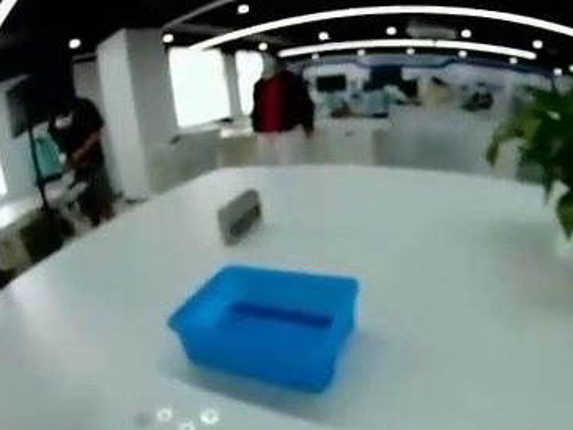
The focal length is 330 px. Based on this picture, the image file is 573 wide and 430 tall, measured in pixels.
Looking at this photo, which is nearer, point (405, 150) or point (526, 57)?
point (405, 150)

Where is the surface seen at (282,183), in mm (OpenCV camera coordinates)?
(-12, -92, 973)

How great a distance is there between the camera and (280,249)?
554mm

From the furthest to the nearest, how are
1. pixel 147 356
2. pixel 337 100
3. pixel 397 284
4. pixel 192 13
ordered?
pixel 337 100, pixel 192 13, pixel 397 284, pixel 147 356

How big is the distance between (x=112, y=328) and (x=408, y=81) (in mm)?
5434

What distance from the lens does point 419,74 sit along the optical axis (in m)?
4.700

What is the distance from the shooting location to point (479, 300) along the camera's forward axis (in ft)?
1.181

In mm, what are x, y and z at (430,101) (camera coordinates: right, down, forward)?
(2165, -1863, 4672)

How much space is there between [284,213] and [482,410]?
22.37 inches

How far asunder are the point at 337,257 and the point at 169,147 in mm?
4101

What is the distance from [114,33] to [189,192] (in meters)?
3.627

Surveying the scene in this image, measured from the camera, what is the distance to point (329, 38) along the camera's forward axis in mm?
5466

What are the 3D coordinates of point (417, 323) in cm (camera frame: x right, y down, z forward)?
(14.7, 11.7, 33.7)

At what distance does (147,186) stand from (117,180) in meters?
0.590

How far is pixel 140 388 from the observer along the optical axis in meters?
0.289

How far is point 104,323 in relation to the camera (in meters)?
0.408

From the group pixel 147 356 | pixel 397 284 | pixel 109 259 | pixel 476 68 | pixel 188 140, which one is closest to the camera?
pixel 147 356

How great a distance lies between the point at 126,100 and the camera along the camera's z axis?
11.753 ft

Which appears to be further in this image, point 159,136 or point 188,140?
point 159,136

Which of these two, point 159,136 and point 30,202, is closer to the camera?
point 30,202

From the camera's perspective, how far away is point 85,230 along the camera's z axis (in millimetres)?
2170

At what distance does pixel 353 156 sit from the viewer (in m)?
2.727

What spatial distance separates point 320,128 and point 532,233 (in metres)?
2.391
